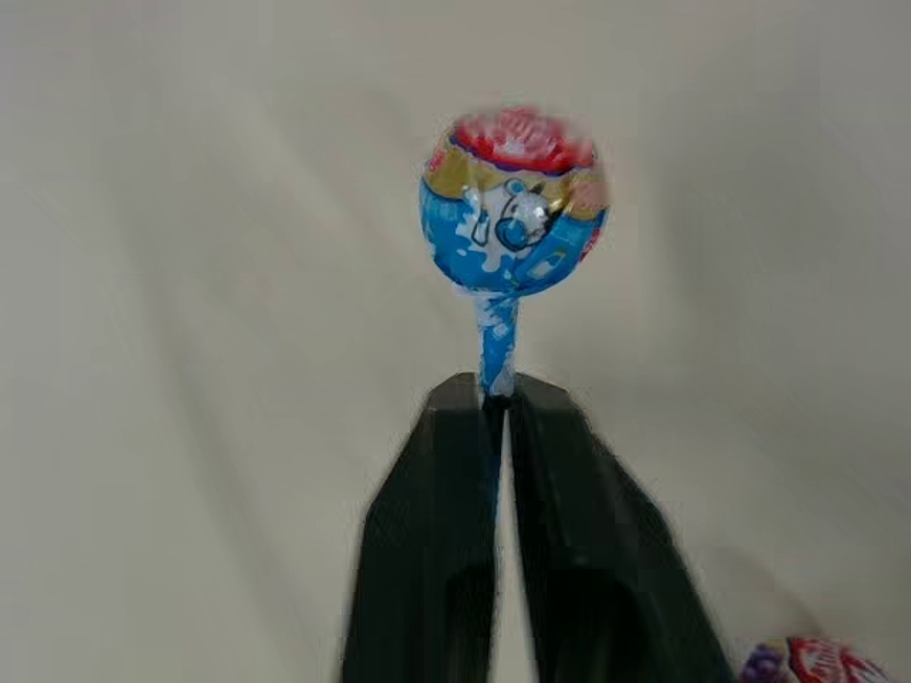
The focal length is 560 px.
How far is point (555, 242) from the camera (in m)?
0.081
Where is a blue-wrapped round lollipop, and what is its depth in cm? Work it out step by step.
Position in the image: (514, 188)
Endpoints: (419, 198), (563, 278)
Apparent size = sqrt((563 - 419)^2 + (278 - 198)^2) = 165 px
True size ≈ 2.6 cm
Distance from the camera = focal length * true size / apparent size = 560 * 2.6 / 165 = 8.8 cm
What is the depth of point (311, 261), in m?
0.162
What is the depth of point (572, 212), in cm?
8.2
